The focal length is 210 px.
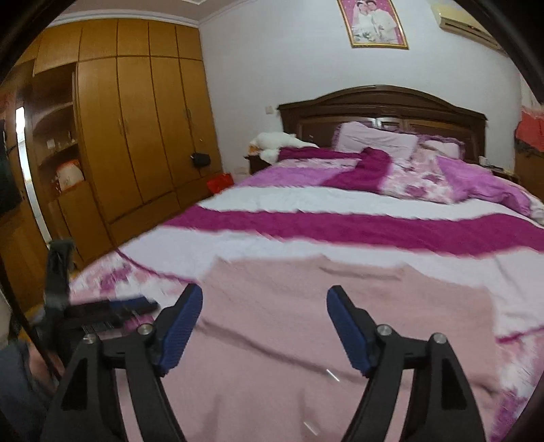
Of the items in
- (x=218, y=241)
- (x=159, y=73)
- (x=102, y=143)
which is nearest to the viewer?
(x=218, y=241)

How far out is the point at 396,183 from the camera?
0.651 m

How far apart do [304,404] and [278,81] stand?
2.322 metres

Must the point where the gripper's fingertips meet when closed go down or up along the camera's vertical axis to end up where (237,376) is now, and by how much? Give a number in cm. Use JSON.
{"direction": "down", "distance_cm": 13.0}

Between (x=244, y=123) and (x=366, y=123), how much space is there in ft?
4.368

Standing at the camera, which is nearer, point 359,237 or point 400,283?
point 400,283

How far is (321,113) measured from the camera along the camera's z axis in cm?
166.7

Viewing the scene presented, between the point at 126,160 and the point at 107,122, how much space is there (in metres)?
0.406

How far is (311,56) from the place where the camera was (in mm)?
1425

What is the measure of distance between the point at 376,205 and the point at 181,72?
2396mm

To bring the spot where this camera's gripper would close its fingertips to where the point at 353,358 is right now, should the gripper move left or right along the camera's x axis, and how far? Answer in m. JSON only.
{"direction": "right", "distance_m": 0.039}

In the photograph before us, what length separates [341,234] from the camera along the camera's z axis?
0.456 m

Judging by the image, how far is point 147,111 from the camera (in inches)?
59.59

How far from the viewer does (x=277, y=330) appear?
255 millimetres

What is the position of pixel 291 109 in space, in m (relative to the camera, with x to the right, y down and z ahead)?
(0.286, -1.211, 1.784)

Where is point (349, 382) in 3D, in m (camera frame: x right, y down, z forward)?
(0.092, 0.161, 0.166)

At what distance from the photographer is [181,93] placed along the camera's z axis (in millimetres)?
1785

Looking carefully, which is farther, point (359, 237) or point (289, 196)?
point (289, 196)

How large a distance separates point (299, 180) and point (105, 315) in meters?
0.972

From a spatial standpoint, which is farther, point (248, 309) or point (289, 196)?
point (289, 196)

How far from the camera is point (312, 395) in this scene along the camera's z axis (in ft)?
0.532

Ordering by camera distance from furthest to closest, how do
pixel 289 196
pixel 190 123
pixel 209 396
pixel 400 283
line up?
pixel 190 123 > pixel 289 196 > pixel 400 283 > pixel 209 396

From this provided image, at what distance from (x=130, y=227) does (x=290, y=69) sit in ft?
7.065

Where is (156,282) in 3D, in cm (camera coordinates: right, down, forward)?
(-23.0, 10.8, 39.9)

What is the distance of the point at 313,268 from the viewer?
0.367 metres

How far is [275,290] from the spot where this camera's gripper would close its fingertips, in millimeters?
211

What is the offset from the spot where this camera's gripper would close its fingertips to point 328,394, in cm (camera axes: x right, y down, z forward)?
(6.6, 13.1, 2.9)
